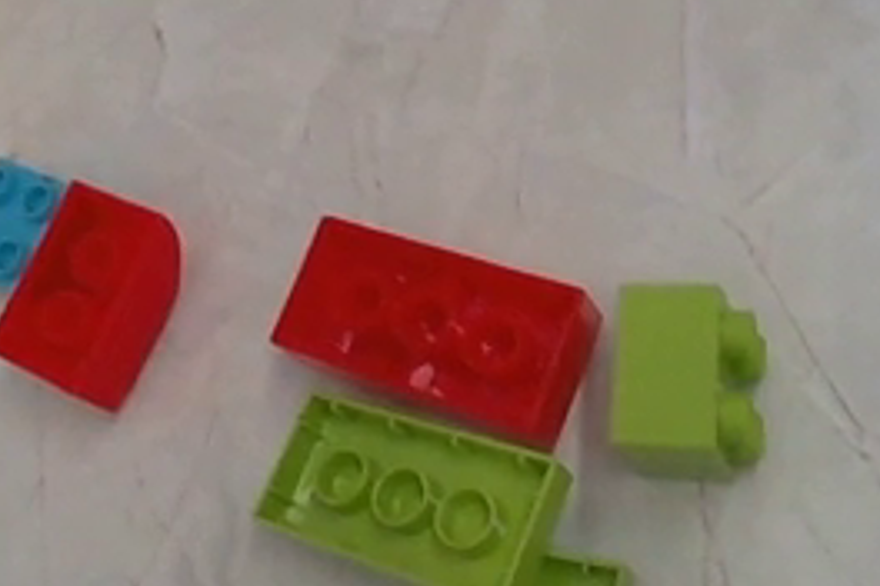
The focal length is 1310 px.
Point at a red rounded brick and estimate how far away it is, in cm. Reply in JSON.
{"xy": [91, 297], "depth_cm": 31.6}
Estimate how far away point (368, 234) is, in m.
0.29
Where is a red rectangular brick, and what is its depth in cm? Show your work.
Position in the image: (435, 331)
Edge pixels: (294, 284), (580, 375)
Span in pixels = sqrt((580 - 294)^2 + (375 - 284)^2) = 300 px
Actual span: about 6.6 cm
Distance = focal length * actual span / span in pixels = 1310 * 6.6 / 300 = 28.8 cm
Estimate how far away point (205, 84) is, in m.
0.35
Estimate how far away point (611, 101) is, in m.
0.30
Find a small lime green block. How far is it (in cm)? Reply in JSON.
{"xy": [681, 384], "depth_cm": 24.1}
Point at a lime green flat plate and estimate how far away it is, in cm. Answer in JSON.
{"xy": [415, 497], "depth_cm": 27.2}
